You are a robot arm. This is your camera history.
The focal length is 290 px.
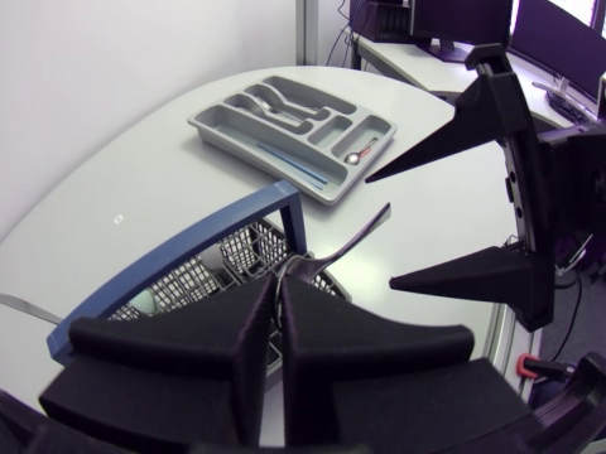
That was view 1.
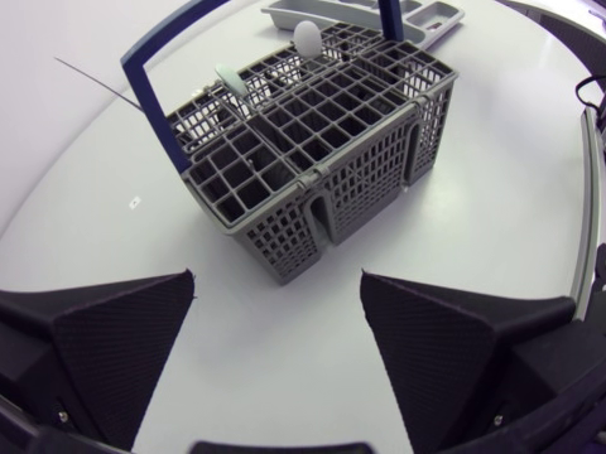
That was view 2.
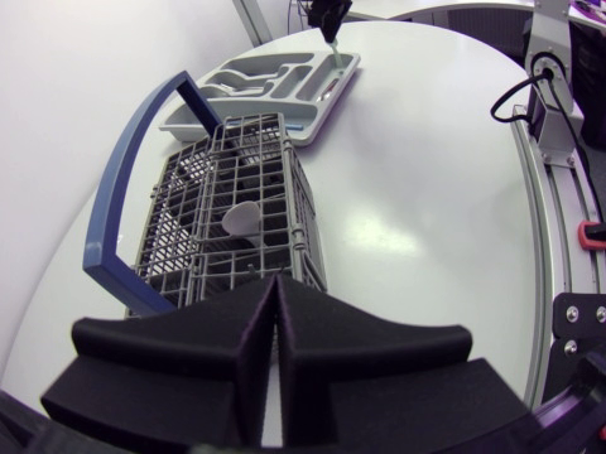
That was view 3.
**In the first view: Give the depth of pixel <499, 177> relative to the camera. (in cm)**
53.0 centimetres

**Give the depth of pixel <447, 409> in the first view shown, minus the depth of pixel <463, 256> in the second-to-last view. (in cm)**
-20.7 centimetres

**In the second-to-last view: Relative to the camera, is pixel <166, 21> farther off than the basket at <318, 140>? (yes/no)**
no

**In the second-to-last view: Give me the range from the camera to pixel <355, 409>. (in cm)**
19.7 centimetres

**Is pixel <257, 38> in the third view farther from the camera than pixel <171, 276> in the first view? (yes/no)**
yes

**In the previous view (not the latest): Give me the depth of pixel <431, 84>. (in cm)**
18.5 centimetres

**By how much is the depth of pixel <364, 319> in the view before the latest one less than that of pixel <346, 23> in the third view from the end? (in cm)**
102.6 centimetres

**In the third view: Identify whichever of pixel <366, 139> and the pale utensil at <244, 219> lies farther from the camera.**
pixel <366, 139>

